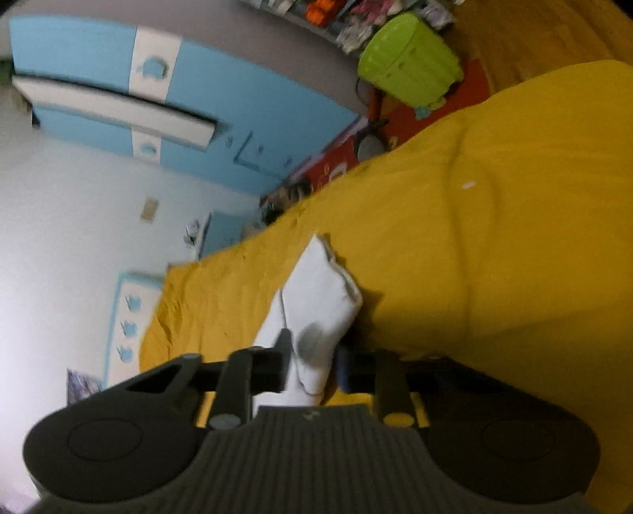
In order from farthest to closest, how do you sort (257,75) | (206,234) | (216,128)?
(206,234) > (216,128) > (257,75)

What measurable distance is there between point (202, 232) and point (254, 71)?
990mm

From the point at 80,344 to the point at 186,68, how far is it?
5.563ft

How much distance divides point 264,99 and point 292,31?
39.6 cm

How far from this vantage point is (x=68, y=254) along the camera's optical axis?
1.421m

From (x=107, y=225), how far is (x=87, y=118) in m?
0.719

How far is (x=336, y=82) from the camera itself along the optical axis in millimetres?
1197

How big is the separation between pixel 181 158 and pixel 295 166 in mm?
731

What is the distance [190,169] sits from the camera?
1.773 m

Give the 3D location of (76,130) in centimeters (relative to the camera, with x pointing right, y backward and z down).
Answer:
(-148.4, -124.7, -85.0)

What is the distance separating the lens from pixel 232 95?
1132 millimetres

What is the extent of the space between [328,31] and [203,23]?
57.7 cm

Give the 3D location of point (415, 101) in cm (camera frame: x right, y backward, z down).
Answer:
(36.7, -91.1, -60.0)

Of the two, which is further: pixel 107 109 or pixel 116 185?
pixel 116 185

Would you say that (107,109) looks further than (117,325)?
No

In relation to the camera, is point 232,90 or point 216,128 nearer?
point 232,90

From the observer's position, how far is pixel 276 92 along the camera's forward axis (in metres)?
1.122

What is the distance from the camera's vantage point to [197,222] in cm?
187.4

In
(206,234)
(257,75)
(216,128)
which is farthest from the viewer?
(206,234)

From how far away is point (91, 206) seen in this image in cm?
152.2

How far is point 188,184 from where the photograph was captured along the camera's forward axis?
1867 millimetres

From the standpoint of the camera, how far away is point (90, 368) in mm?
1413

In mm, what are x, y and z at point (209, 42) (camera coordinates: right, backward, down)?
(-405, -850, -874)
